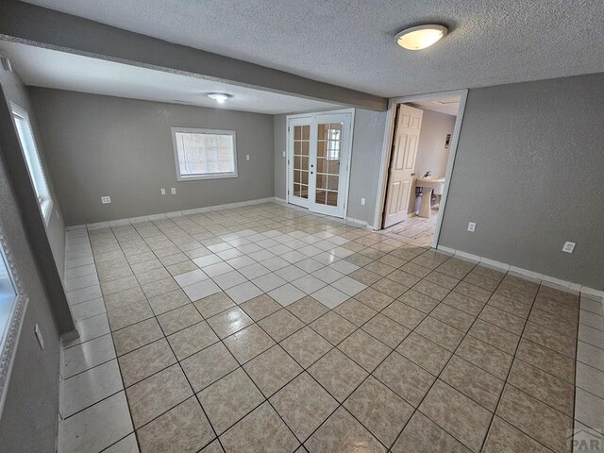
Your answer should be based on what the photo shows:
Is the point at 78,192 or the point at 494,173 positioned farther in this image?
the point at 78,192

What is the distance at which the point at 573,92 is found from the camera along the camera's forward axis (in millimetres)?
2449

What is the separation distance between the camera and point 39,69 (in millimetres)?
2592

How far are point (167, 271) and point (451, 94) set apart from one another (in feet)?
13.7

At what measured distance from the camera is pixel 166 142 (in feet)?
15.3

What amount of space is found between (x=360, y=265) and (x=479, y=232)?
5.50 ft

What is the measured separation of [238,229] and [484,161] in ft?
12.3

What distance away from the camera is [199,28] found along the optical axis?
163 centimetres

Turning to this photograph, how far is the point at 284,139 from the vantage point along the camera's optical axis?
19.1 ft

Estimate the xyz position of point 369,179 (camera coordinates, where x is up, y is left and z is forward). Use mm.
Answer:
(837, -1209, 4414)

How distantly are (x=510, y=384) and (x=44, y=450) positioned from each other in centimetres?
254

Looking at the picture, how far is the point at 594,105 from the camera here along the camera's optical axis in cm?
237

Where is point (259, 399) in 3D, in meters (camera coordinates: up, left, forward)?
(-1.04, 0.26, 1.49)

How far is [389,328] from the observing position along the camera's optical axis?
2.08m

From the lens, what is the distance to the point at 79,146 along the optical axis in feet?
12.7

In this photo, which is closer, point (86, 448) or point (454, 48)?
point (86, 448)

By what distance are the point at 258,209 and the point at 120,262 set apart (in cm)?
310

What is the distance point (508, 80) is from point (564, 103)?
572mm

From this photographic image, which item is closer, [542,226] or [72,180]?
[542,226]

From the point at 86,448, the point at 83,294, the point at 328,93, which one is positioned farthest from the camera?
the point at 328,93

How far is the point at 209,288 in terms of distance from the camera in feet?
8.51

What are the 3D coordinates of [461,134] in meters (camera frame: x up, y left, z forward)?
(1.20, -2.08, 3.22)

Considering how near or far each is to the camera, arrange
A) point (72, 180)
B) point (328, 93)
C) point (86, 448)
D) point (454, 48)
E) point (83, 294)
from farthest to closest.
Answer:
point (72, 180) → point (328, 93) → point (83, 294) → point (454, 48) → point (86, 448)
